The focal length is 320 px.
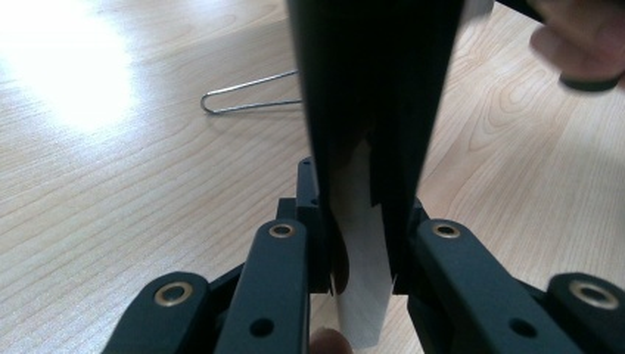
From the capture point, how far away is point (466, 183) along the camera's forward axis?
0.20m

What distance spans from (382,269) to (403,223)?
0.02 metres

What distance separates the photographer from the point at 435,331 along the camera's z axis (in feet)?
0.22

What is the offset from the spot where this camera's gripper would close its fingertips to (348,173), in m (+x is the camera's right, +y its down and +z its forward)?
(-0.004, -0.003, -0.058)

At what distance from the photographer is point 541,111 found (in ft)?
0.93

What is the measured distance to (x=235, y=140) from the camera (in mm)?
187

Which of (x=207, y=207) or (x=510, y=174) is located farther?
(x=510, y=174)

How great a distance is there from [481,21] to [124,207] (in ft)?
1.43

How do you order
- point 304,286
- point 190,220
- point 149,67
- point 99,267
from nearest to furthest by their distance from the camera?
point 304,286 < point 99,267 < point 190,220 < point 149,67

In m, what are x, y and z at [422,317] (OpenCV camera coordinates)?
(0.025, 0.032, 0.072)

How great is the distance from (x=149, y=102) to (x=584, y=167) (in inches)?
12.31

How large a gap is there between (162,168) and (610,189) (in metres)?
0.30

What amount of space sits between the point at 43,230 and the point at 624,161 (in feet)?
1.28

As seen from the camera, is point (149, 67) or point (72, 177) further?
point (149, 67)

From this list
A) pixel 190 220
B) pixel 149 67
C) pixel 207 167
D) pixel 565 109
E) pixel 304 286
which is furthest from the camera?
pixel 565 109

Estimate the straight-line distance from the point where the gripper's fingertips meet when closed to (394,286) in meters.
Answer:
0.04

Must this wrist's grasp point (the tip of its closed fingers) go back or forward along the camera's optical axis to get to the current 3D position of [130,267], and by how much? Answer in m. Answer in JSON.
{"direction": "forward", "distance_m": 0.020}

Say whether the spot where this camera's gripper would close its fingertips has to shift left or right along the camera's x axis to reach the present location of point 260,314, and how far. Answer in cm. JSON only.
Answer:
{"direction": "left", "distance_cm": 1.8}

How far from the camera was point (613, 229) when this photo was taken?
0.21 meters

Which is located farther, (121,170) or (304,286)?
(121,170)

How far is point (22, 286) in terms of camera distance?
0.12 metres

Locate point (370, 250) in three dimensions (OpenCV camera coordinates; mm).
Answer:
(13, 16, 70)

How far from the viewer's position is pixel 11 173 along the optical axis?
0.15 m

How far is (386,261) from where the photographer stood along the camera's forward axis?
0.245 ft

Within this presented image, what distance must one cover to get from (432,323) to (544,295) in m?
0.02

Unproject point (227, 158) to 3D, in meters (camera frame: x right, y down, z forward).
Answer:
(-0.047, -0.010, 0.178)

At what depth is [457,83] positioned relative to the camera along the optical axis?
0.29m
